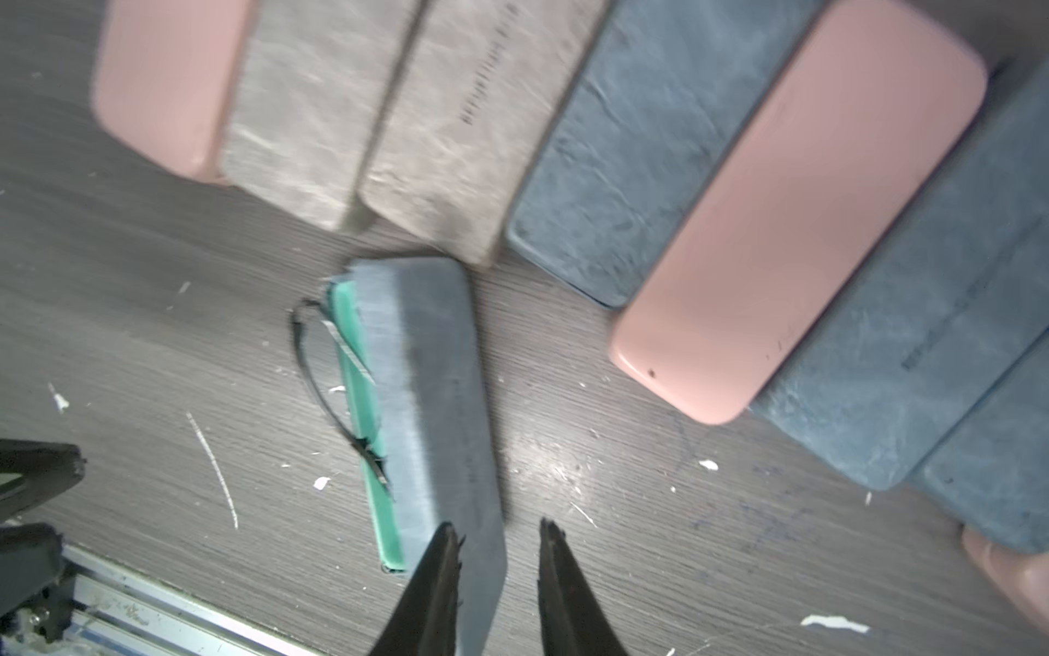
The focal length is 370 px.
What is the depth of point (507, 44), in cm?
14.8
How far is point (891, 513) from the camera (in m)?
0.187
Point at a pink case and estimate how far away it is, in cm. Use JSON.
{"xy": [872, 103], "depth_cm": 13.7}
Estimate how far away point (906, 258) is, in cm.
14.2
